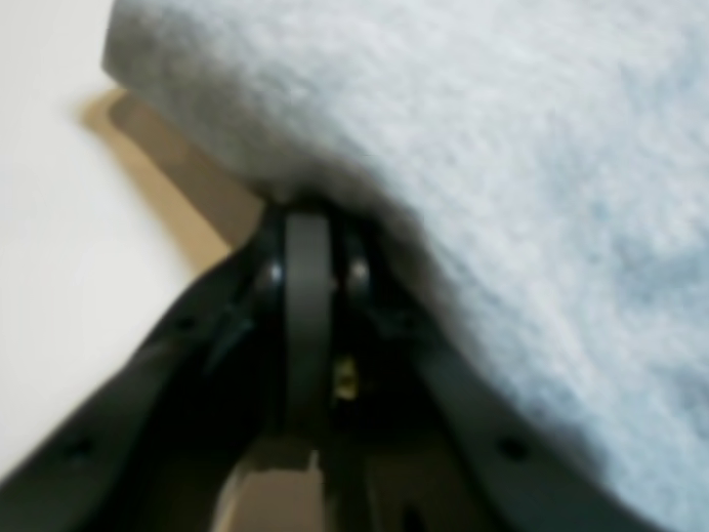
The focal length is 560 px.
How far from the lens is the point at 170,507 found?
0.238 ft

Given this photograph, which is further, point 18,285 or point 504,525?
point 18,285

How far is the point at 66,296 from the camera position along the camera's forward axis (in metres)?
0.131

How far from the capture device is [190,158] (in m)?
0.143

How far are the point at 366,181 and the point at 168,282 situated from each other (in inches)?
2.39

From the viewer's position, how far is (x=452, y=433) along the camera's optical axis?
68 millimetres

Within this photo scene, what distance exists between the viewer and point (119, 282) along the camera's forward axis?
13.3 centimetres

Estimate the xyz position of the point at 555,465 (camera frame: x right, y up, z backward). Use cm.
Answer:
(2.2, -2.2, -6.5)

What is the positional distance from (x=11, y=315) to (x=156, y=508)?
0.085 meters

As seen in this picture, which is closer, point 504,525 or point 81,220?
point 504,525

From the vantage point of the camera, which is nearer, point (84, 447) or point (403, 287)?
point (84, 447)

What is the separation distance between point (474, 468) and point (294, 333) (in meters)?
0.044

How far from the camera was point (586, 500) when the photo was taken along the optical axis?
0.060 m

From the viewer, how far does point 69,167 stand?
13.8 cm

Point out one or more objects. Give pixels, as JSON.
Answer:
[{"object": "T-shirt", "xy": [559, 149]}]

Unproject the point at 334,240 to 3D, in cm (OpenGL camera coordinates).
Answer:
(-0.4, 0.5, -10.8)

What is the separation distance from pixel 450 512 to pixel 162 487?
1.43 inches

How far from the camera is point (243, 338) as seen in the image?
8.9cm
